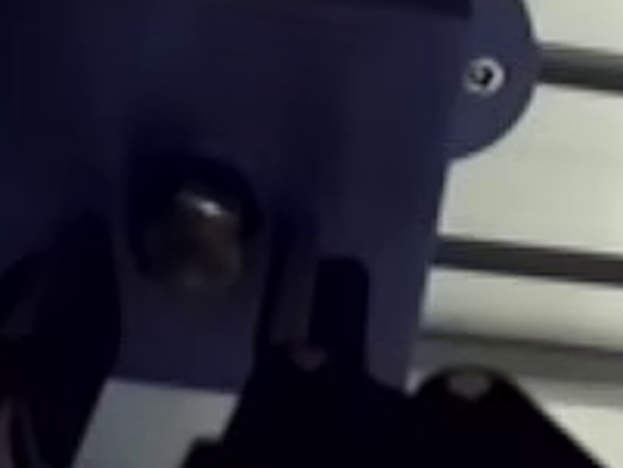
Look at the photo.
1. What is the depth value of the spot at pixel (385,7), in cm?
I'd say 16.2 cm.
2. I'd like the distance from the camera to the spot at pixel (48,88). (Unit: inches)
Roughly 6.7 in.
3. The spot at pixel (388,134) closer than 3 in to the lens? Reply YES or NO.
NO
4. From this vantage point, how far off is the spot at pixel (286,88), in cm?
Somewhere near 16.9 cm.
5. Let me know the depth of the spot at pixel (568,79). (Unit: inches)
Depth: 9.7 in.
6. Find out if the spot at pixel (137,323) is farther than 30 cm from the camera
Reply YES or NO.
NO
